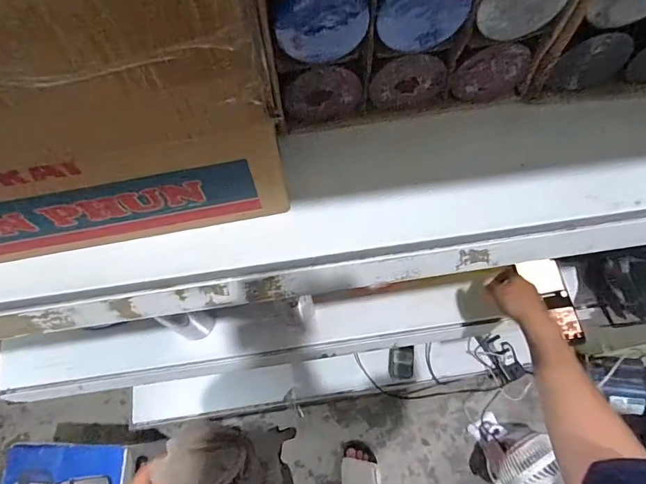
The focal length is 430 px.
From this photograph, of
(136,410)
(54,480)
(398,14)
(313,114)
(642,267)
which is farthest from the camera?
(136,410)

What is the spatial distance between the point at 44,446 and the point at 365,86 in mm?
1004

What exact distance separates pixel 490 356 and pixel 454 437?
0.261 metres

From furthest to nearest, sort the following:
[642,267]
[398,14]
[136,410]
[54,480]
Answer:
[136,410], [54,480], [642,267], [398,14]

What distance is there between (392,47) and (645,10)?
0.578 feet

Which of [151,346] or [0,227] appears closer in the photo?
[0,227]

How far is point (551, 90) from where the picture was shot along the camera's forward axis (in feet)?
1.182

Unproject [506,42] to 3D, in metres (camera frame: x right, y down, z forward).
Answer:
(0.133, -0.144, 0.311)

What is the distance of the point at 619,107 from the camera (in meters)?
0.355

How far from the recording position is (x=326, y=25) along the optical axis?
0.277m

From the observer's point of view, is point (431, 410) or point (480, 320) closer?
point (480, 320)

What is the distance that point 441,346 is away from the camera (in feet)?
3.854

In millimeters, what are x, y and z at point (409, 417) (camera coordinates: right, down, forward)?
(245, 501, 1222)

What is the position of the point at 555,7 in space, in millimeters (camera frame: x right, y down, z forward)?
(155, -156, 286)

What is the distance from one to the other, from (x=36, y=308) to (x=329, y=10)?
0.293 m

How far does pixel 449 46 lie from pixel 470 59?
27mm

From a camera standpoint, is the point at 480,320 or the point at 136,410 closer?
the point at 480,320

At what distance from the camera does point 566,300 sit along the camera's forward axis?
70.2 centimetres

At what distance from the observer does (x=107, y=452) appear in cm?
91.4

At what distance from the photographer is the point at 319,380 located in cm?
118.1

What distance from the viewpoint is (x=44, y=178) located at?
0.785 ft

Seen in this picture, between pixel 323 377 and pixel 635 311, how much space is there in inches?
29.87

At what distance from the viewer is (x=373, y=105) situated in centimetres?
35.2
